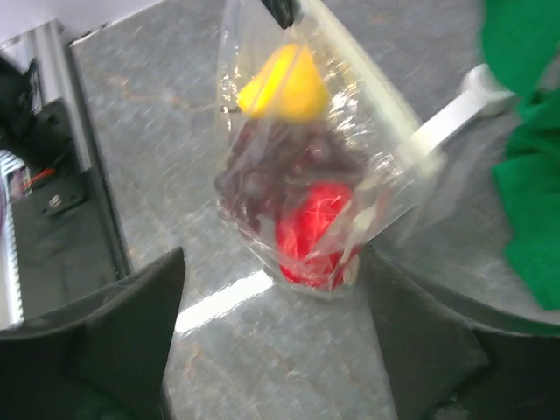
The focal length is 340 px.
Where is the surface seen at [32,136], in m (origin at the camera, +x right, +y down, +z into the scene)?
(-0.302, -0.091, 0.416)

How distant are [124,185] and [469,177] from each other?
0.42 metres

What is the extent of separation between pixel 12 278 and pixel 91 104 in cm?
27.0

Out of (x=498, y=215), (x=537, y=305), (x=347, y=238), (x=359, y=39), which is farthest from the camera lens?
(x=359, y=39)

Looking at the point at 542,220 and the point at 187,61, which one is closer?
the point at 542,220

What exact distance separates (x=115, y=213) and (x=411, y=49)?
449 mm

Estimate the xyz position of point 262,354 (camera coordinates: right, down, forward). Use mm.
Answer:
(-16, 141, 335)

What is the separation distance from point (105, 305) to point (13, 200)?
1.621ft

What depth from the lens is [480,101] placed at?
1.268 feet

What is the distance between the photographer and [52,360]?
0.06 metres

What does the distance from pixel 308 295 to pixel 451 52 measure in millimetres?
372

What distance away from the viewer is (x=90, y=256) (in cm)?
40.8

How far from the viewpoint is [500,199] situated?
0.36 meters

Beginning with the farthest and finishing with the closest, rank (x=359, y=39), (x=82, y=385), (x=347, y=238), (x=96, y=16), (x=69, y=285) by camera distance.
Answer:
(x=96, y=16) → (x=359, y=39) → (x=69, y=285) → (x=347, y=238) → (x=82, y=385)

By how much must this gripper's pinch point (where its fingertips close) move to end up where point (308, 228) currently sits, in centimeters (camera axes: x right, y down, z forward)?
(2.5, -0.7, 11.0)

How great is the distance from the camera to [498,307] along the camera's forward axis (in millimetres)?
319

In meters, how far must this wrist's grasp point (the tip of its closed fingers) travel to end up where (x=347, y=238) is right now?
0.11

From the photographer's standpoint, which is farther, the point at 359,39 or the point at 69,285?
the point at 359,39

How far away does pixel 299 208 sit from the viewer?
0.26 m

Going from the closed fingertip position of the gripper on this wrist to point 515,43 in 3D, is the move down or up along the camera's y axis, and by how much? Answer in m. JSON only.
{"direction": "up", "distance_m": 0.104}

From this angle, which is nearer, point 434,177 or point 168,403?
point 168,403

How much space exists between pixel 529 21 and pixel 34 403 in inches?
8.86

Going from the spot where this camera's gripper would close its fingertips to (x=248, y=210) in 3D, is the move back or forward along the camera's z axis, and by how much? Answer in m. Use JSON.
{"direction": "forward", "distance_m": 0.129}

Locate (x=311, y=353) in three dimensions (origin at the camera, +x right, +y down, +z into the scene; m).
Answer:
(0.032, 0.138, 0.328)

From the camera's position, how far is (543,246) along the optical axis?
1.043 feet

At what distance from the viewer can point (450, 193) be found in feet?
1.22

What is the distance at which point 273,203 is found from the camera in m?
0.27
